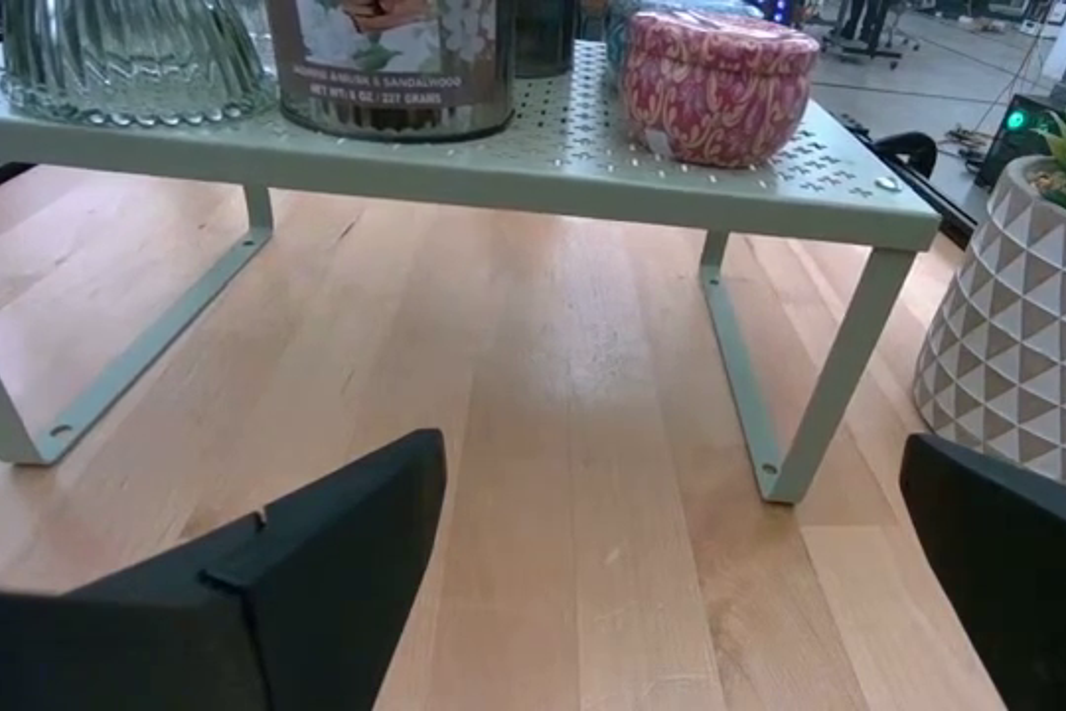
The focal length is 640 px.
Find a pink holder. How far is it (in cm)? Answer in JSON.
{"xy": [713, 81], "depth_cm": 18.6}
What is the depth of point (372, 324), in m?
0.34
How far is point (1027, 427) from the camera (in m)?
0.28
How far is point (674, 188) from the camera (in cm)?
18.6
